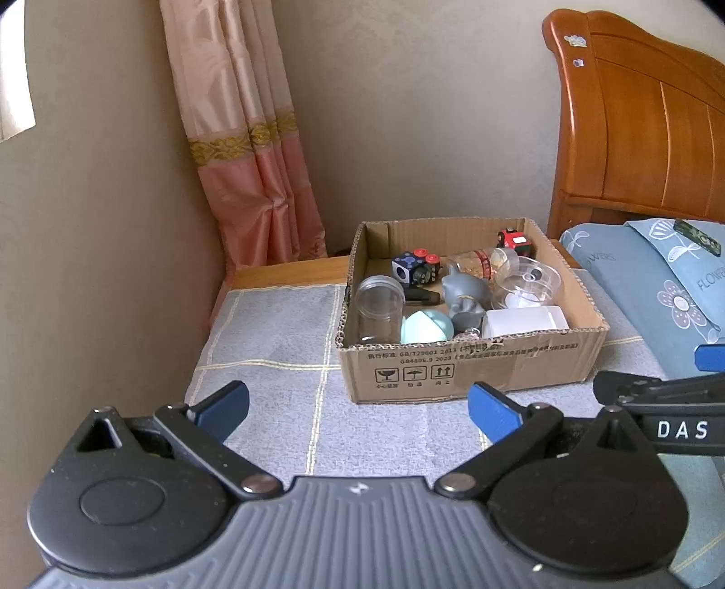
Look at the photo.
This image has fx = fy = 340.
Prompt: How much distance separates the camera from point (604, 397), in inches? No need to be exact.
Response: Approximately 5 inches.

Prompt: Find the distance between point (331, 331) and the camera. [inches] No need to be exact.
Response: Approximately 16 inches.

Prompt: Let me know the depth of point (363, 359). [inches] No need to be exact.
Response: Approximately 11 inches.

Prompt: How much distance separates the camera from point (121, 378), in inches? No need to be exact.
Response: Approximately 18 inches.

